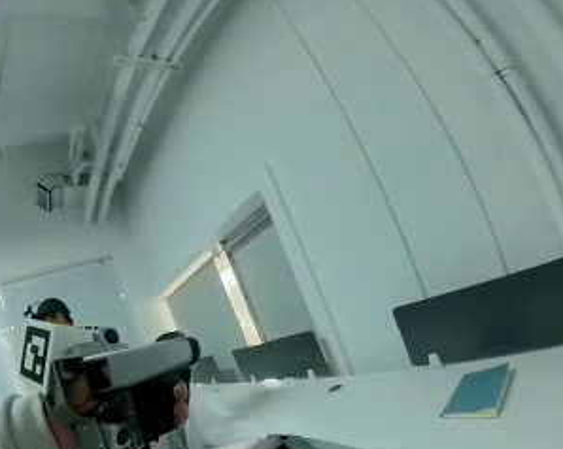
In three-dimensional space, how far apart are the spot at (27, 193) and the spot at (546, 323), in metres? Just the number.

4.03

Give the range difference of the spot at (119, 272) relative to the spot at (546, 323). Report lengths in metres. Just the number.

2.19

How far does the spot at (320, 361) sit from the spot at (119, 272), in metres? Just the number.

2.49

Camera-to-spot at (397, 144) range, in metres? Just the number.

1.04

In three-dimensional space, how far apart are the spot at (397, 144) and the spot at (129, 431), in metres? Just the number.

1.13

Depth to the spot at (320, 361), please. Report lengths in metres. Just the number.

1.22

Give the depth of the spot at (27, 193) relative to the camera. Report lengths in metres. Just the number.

2.54

